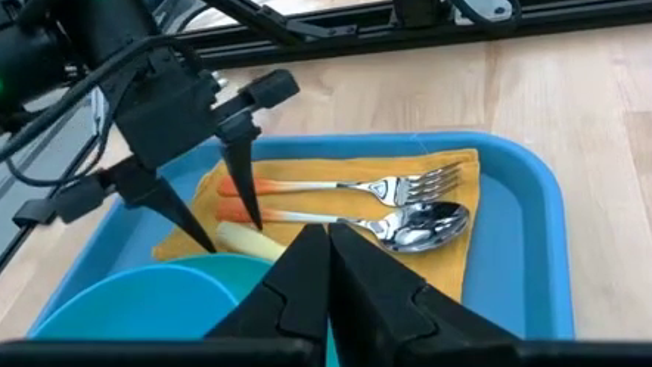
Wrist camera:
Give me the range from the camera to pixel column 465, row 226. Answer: Pixel column 465, row 226 sits about 30.1 cm away.
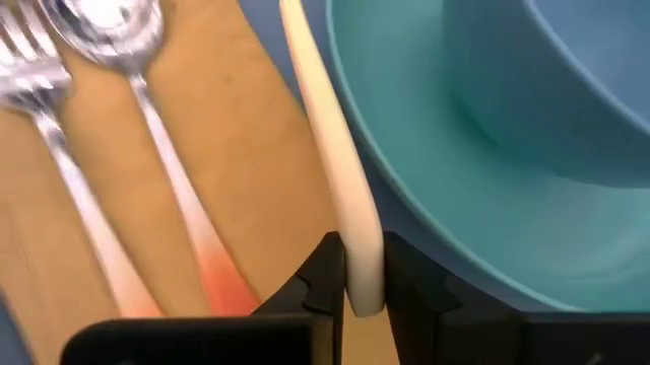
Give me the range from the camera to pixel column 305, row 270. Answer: Pixel column 305, row 270 sits about 7.8 cm away.
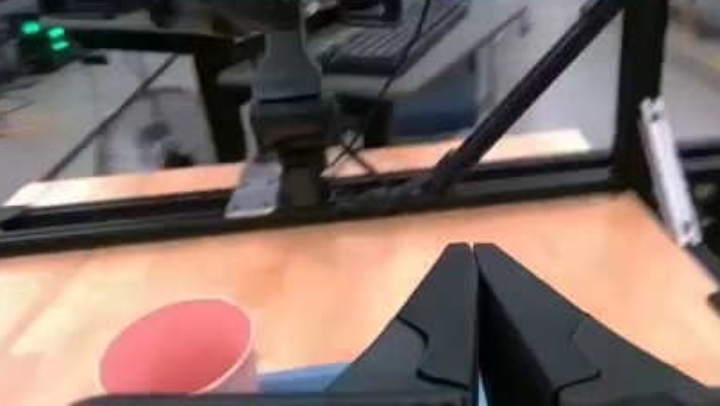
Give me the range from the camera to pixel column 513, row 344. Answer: Pixel column 513, row 344 sits about 7.5 cm away.
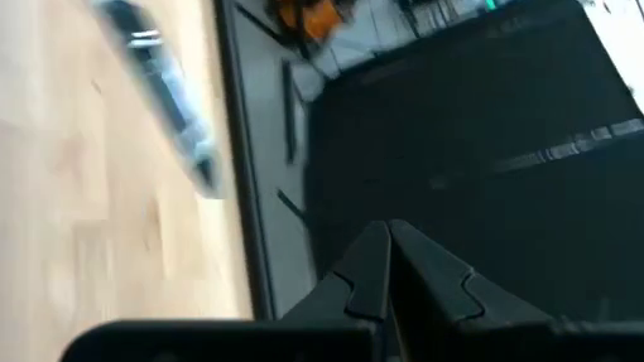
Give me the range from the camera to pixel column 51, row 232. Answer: Pixel column 51, row 232 sits about 28.3 cm away.
